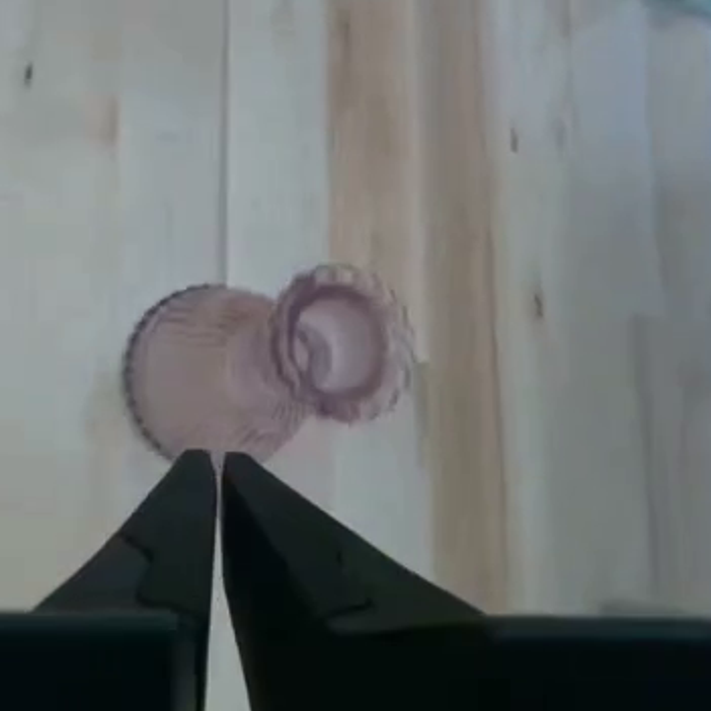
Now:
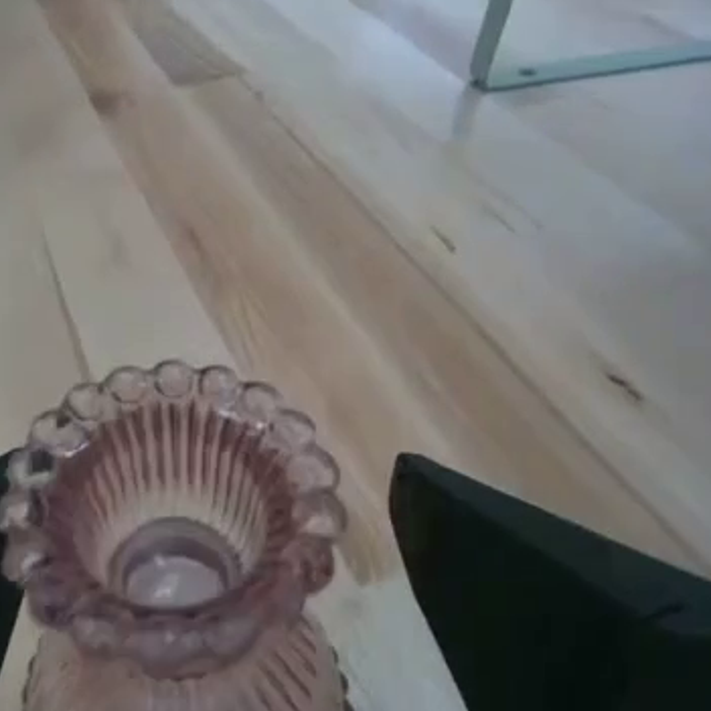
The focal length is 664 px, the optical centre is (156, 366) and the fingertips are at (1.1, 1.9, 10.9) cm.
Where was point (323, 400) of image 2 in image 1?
[371, 222]
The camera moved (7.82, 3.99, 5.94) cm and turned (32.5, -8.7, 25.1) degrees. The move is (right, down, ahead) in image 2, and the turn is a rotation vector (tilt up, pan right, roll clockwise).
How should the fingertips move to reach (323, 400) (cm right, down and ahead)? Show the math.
Same point in image 1: (371, 222)
Lens distortion: small
Without the rotation = (371, 222) rotated by (-32.5, 8.7, -25.1) degrees = (485, 492)
Disparity in x = 485 - 323 = 162 px
Pixels from centre = 485 - 156 = 329 px
Depth = (focal length × move right - pixels from centre × move ahead) / disparity = (664 × 7.82 - 329 × 5.94) / 162 = (5192.48 - 1954.26) / 162 = 3238.22 / 162 = 20.0 cm
Right of the camera = (x - centre x) × depth / focal length = (323 - 156) × 20.0 / 664 = 5.0 cm
Down from the camera = (y - centre y) × depth / focal length = (400 - 366) × 20.0 / 664 = 1.0 cm
Offset = (right, down, depth) - fingertips = (5.0, 1.0, 20.0) - (1.1, 1.9, 10.9) = (3.9, -0.9, 9.1) cm
Between the fingers? no
